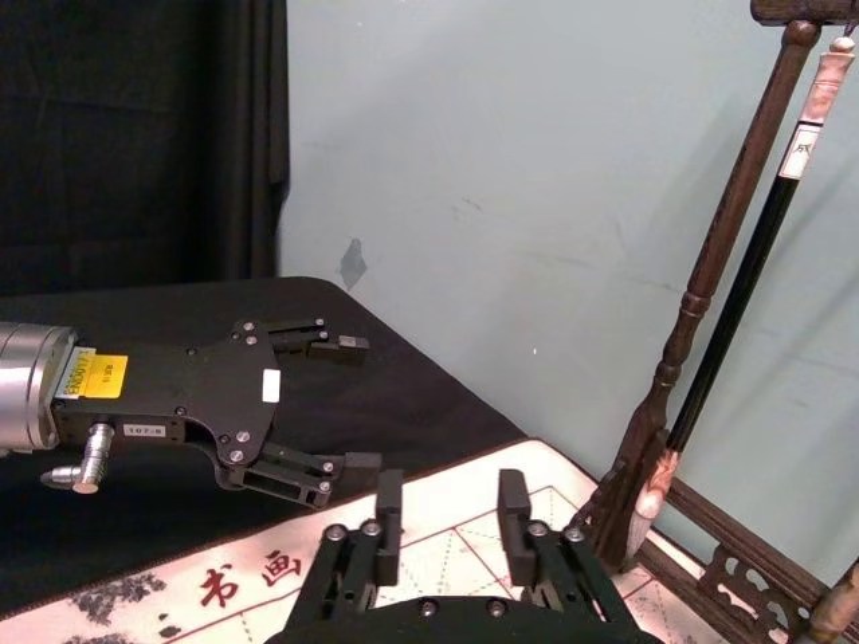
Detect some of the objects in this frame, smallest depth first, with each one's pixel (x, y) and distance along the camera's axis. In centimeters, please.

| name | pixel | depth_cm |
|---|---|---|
| black calligraphy brush | [830, 75] | 18.7 |
| calligraphy practice mat | [242, 591] | 30.2 |
| black curtain | [142, 141] | 72.5 |

